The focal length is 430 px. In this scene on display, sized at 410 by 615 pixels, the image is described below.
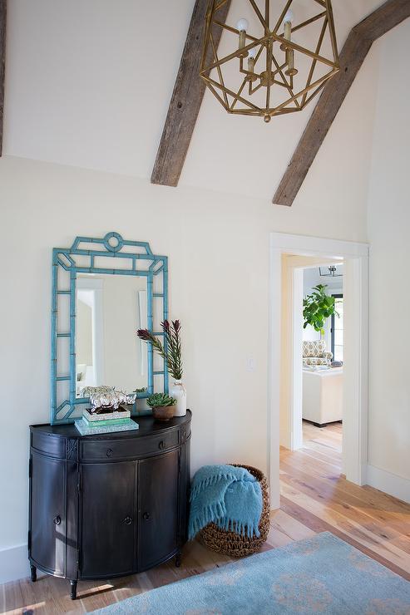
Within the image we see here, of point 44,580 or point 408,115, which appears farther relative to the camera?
point 408,115

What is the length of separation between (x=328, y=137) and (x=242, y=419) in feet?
7.31

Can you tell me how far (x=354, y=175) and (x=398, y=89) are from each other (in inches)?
28.5

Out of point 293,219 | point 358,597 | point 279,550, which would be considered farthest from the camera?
point 293,219

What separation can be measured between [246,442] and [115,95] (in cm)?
254

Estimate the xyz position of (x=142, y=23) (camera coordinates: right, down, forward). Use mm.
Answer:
(-331, -1506, 2275)

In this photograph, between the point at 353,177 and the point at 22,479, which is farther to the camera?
the point at 353,177

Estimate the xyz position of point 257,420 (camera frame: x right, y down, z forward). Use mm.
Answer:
(406, 873, 3324)

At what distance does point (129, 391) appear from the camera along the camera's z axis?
2.79 meters

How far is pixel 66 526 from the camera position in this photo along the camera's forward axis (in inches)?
91.1

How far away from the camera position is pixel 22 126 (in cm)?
244

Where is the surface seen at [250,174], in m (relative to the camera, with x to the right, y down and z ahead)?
(0.34, -0.99, 3.18)

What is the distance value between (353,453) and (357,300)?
1394mm

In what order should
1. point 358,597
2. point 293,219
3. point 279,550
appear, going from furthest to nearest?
point 293,219 → point 279,550 → point 358,597

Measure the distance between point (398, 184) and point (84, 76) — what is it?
8.60 ft

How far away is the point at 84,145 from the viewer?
2635 millimetres

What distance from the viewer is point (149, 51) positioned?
2.38 metres

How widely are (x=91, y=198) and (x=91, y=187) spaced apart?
0.07 metres

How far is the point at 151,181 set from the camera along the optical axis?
2.90m

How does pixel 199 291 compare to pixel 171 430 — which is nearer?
pixel 171 430

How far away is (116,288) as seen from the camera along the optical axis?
110 inches

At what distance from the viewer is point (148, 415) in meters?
2.84

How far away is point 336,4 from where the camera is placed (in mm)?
2527
